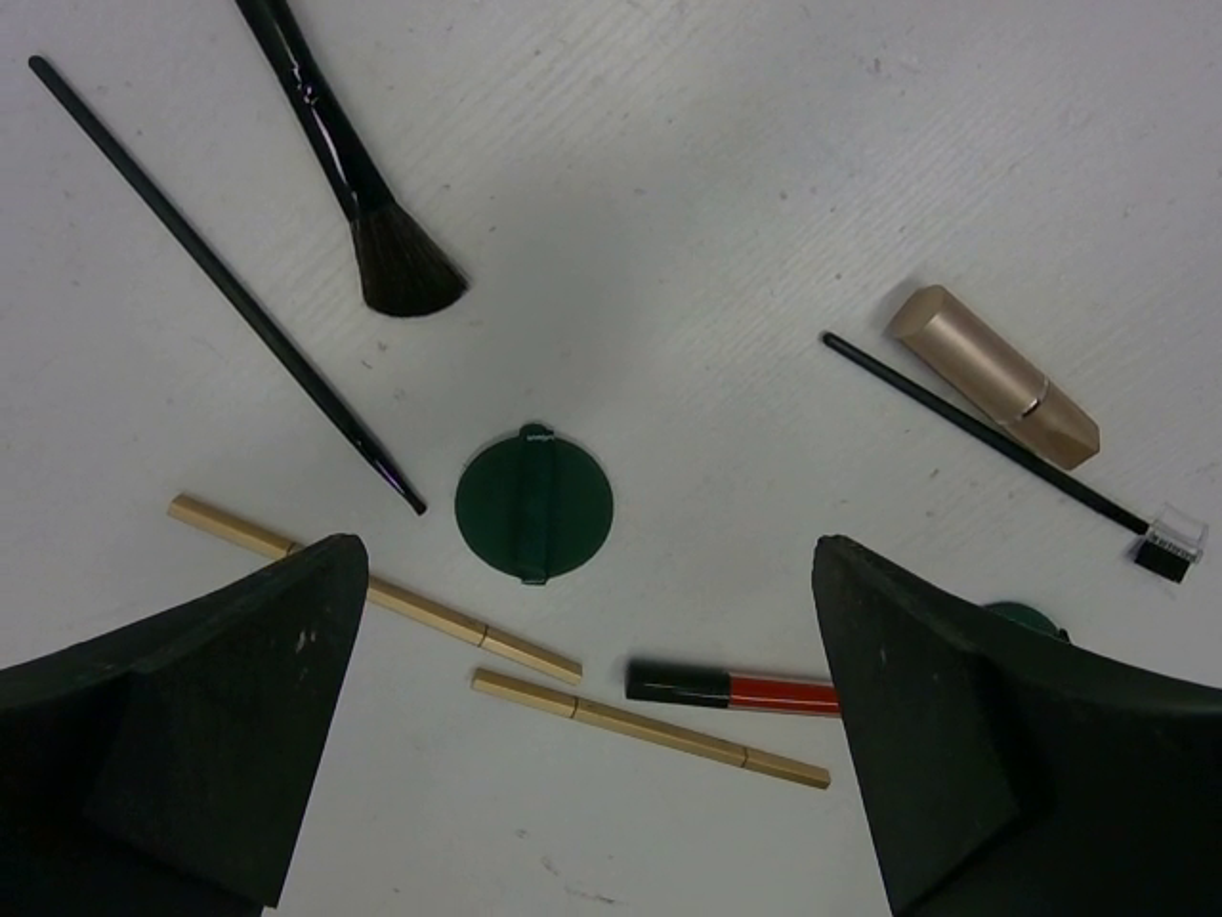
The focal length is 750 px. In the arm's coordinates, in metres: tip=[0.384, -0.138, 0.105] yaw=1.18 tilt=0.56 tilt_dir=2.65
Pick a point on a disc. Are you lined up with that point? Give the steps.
Disc: pixel (535, 507)
Where the gripper would land: (578, 417)
Error right in the image ≈ -0.015 m
Error up in the image ≈ -0.029 m
Image right, in the arm's axes = (cos(yaw), sin(yaw)) = (cos(1.18), sin(1.18)) = (0.381, 0.925)
Image up, in the arm's axes = (-sin(yaw), cos(yaw)) = (-0.925, 0.381)
Move = error right · image right + error up · image up = -0.015 · (0.381, 0.925) + (-0.029) · (-0.925, 0.381) = (0.021, -0.025) m
New position = tip + move = (0.384, -0.138) + (0.021, -0.025) = (0.405, -0.163) m
Length of the move = √(0.021² + (-0.025)²) = 0.033 m
Lined up (within 0.02 m)? 0.033 ≥ 0.02, so no
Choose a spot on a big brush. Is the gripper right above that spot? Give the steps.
Big brush: pixel (329, 144)
Where the gripper would land: (578, 417)
Error right in the image ≈ -0.068 m
Error up in the image ≈ 0.083 m
Image right, in the arm's axes = (cos(yaw), sin(yaw)) = (cos(1.18), sin(1.18)) = (0.381, 0.925)
Image up, in the arm's axes = (-sin(yaw), cos(yaw)) = (-0.925, 0.381)
Move = error right · image right + error up · image up = -0.068 · (0.381, 0.925) + 0.083 · (-0.925, 0.381) = (-0.103, -0.031) m
New position = tip + move = (0.384, -0.138) + (-0.103, -0.031) = (0.281, -0.169) m
Length of the move = √((-0.103)² + (-0.031)²) = 0.108 m
Lined up (within 0.02 m)? 0.108 ≥ 0.02, so no
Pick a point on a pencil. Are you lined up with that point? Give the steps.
Pencil: pixel (659, 728)
Where the gripper would land: (578, 417)
Error right in the image ≈ 0.029 m
Error up in the image ≈ -0.126 m
Image right, in the arm's axes = (cos(yaw), sin(yaw)) = (cos(1.18), sin(1.18)) = (0.381, 0.925)
Image up, in the arm's axes = (-sin(yaw), cos(yaw)) = (-0.925, 0.381)
Move = error right · image right + error up · image up = 0.029 · (0.381, 0.925) + (-0.126) · (-0.925, 0.381) = (0.128, -0.021) m
New position = tip + move = (0.384, -0.138) + (0.128, -0.021) = (0.512, -0.159) m
Length of the move = √(0.128² + (-0.021)²) = 0.130 m
Lined up (within 0.02 m)? 0.130 ≥ 0.02, so no
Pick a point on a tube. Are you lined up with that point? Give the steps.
Tube: pixel (993, 377)
Where the gripper would land: (578, 417)
Error right in the image ≈ 0.130 m
Error up in the image ≈ 0.016 m
Image right, in the arm's axes = (cos(yaw), sin(yaw)) = (cos(1.18), sin(1.18)) = (0.381, 0.925)
Image up, in the arm's axes = (-sin(yaw), cos(yaw)) = (-0.925, 0.381)
Move = error right · image right + error up · image up = 0.130 · (0.381, 0.925) + 0.016 · (-0.925, 0.381) = (0.035, 0.126) m
New position = tip + move = (0.384, -0.138) + (0.035, 0.126) = (0.419, -0.012) m
Length of the move = √(0.035² + 0.126²) = 0.131 m
Lined up (within 0.02 m)? 0.131 ≥ 0.02, so no
